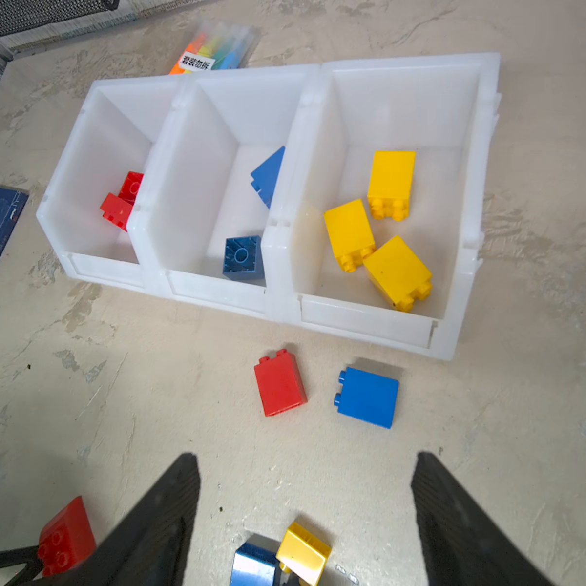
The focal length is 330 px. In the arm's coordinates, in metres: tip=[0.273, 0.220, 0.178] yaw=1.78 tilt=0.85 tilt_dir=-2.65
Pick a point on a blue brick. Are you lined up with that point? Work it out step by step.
Blue brick: pixel (254, 562)
Going straight down, the gripper lands at: (370, 439)
Error right in the image: about -0.083 m
Error up in the image: about -0.074 m
Image right, in the arm's axes = (cos(yaw), sin(yaw)) = (cos(1.78), sin(1.78)) = (-0.208, 0.978)
Image up, in the arm's axes = (-sin(yaw), cos(yaw)) = (-0.978, -0.208)
Move = error right * image right + error up * image up = -0.083 * (-0.208, 0.978) + (-0.074) * (-0.978, -0.208) = (0.090, -0.066) m
Goal = tip + move = (0.273, 0.220) + (0.090, -0.066) = (0.363, 0.154) m
Length of the move = sqrt(0.090^2 + (-0.066)^2) = 0.112 m
Lined up (within 0.02 m)? 0.112 >= 0.02, so no
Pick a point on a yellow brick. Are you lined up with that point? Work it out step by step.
Yellow brick: pixel (397, 271)
Going straight down, the gripper lands at: (370, 439)
Error right in the image: about 0.031 m
Error up in the image: about 0.106 m
Image right, in the arm's axes = (cos(yaw), sin(yaw)) = (cos(1.78), sin(1.78)) = (-0.208, 0.978)
Image up, in the arm's axes = (-sin(yaw), cos(yaw)) = (-0.978, -0.208)
Move = error right * image right + error up * image up = 0.031 * (-0.208, 0.978) + 0.106 * (-0.978, -0.208) = (-0.110, 0.008) m
Goal = tip + move = (0.273, 0.220) + (-0.110, 0.008) = (0.163, 0.228) m
Length of the move = sqrt((-0.110)^2 + 0.008^2) = 0.110 m
Lined up (within 0.02 m)? 0.110 >= 0.02, so no
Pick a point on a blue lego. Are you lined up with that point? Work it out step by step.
Blue lego: pixel (365, 399)
Going straight down, the gripper lands at: (370, 439)
Error right in the image: about -0.001 m
Error up in the image: about 0.026 m
Image right, in the arm's axes = (cos(yaw), sin(yaw)) = (cos(1.78), sin(1.78)) = (-0.208, 0.978)
Image up, in the arm's axes = (-sin(yaw), cos(yaw)) = (-0.978, -0.208)
Move = error right * image right + error up * image up = -0.001 * (-0.208, 0.978) + 0.026 * (-0.978, -0.208) = (-0.025, -0.006) m
Goal = tip + move = (0.273, 0.220) + (-0.025, -0.006) = (0.248, 0.214) m
Length of the move = sqrt((-0.025)^2 + (-0.006)^2) = 0.026 m
Lined up (within 0.02 m)? 0.026 >= 0.02, so no
